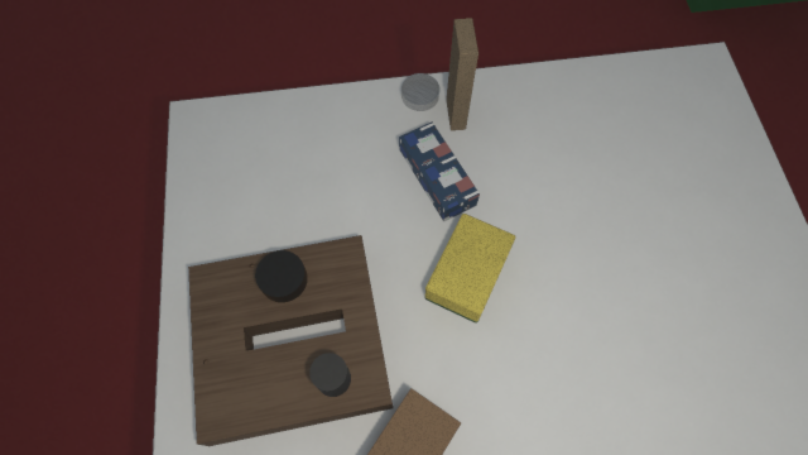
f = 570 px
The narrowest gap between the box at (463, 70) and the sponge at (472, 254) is 13.6 cm.
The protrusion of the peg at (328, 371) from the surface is 4.1 cm.
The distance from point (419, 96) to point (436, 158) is 11.7 cm.
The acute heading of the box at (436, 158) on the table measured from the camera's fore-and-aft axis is 27 degrees.
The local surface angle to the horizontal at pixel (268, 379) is 0 degrees.
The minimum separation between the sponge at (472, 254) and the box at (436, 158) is 1.5 cm.
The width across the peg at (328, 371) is 3.5 cm.
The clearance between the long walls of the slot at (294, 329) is 2.5 cm.
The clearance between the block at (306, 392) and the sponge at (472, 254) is 5.7 cm.
